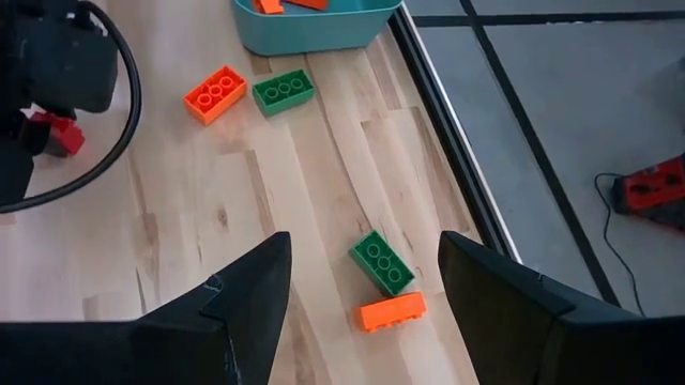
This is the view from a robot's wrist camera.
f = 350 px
Question: Say the gripper slides left. Does it end up farther from the orange block at (x=393, y=311)? Return JSON.
Answer: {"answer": true}

Question: Say the robot moves its gripper 4 in forward in the direction it's pointing. Would the fingertips end up past where they'd be level with the orange block at (x=393, y=311)? Return JSON.
Answer: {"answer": false}

Question: Please state how far the green block at (x=382, y=263) has to travel left/right, up/down and forward/back, in directions relative to the camera, to get to the orange block at (x=393, y=311). Report lengths in inches. Positive means left and down and forward. Return JSON.
Answer: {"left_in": -0.3, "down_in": 1.6, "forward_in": -1.1}

